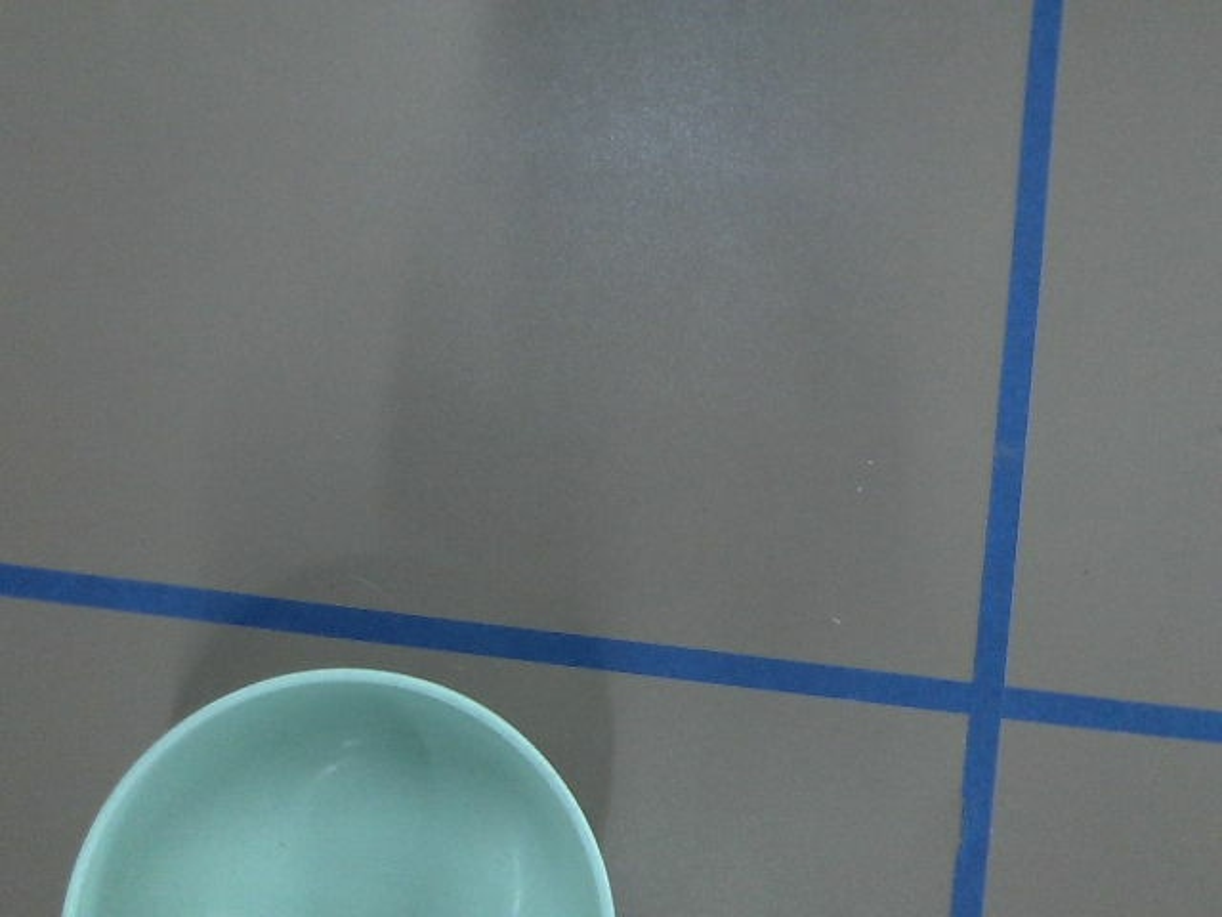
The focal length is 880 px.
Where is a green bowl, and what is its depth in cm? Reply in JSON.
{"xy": [333, 791], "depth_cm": 25.9}
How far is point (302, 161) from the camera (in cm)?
28.4
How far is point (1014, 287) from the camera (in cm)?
28.4
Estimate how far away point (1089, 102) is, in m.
0.290
